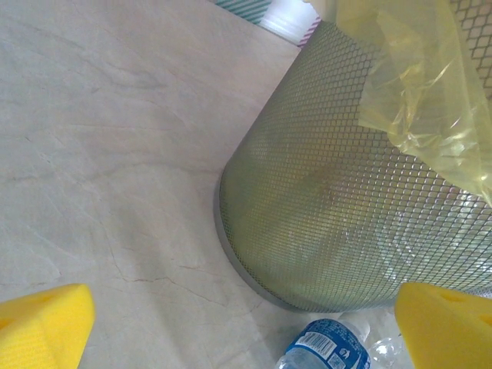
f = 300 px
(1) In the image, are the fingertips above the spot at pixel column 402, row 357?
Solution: yes
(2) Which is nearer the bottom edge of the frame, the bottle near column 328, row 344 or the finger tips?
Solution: the bottle near column 328, row 344
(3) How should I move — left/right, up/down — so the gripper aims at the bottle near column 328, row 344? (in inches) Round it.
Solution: right: 3 in, then down: 6 in
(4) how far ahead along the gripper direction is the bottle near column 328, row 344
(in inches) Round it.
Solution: 4 in
